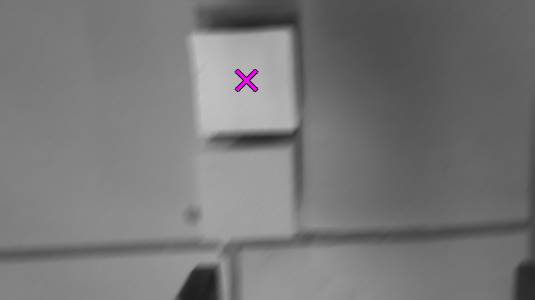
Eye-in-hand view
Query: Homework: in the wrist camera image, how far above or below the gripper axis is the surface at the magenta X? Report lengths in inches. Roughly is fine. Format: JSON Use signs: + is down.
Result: {"down_in": -2}
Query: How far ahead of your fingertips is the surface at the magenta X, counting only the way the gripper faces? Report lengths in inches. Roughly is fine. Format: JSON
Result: {"result_in": 6}
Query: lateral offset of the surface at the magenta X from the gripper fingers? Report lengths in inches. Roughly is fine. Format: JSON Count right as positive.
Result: {"right_in": -3}
